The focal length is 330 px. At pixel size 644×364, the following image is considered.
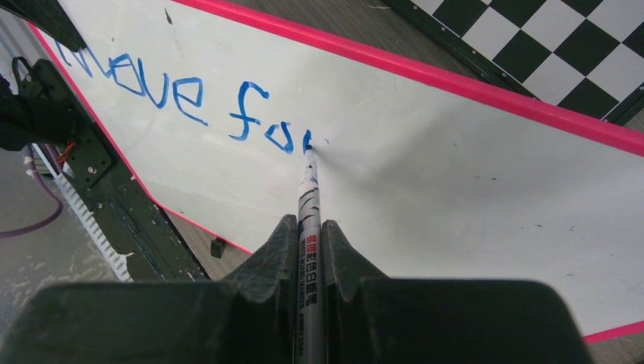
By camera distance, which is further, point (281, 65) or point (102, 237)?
point (102, 237)

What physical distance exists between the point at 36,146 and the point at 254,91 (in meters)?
0.530

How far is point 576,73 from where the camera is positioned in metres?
0.290

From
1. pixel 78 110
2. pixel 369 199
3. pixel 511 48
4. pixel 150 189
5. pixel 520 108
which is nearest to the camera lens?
pixel 520 108

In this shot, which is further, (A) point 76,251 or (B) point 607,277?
(A) point 76,251

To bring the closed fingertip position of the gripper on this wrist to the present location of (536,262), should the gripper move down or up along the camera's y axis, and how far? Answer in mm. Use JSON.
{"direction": "down", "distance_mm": 23}

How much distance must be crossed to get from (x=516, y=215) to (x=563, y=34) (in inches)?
9.16

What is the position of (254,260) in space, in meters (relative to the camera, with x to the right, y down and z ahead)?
(-0.018, 0.021, 0.094)

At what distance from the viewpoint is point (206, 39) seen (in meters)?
0.164

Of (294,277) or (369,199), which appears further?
(369,199)

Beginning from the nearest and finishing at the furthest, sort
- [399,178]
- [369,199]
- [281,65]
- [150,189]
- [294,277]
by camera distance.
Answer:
[294,277], [281,65], [399,178], [369,199], [150,189]

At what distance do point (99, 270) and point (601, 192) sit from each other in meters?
0.585

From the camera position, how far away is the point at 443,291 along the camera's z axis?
0.111 ft

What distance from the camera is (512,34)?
0.300 m

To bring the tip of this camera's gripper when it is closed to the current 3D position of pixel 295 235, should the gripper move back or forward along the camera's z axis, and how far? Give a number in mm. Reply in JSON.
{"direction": "back", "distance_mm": 29}

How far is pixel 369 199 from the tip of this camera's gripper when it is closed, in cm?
6.6

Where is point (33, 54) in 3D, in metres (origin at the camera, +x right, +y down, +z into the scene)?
(-0.432, -0.200, 0.493)

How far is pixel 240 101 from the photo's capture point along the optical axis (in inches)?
7.36

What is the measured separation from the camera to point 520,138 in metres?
0.129

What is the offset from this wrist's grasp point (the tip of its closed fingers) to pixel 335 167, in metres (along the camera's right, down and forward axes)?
(0.013, -0.029, 0.045)

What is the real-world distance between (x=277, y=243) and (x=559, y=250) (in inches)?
5.76

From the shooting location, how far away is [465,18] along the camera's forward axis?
31.0 cm

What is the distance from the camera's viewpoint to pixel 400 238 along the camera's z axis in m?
0.220

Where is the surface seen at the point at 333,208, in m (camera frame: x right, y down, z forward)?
(0.011, 0.016, 0.230)

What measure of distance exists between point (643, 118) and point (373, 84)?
308 mm

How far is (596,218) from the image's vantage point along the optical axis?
14.0 cm

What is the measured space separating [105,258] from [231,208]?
0.304m
